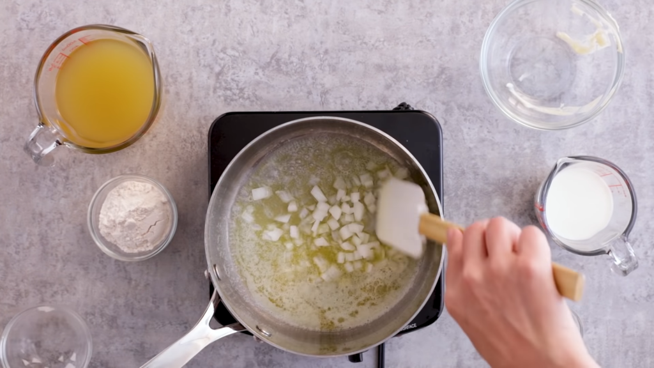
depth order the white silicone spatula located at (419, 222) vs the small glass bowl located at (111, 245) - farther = small glass bowl
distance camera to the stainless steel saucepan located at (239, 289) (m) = 0.643
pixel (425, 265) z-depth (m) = 0.623
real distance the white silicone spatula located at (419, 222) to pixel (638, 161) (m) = 0.297
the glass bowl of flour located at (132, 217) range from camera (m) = 0.690
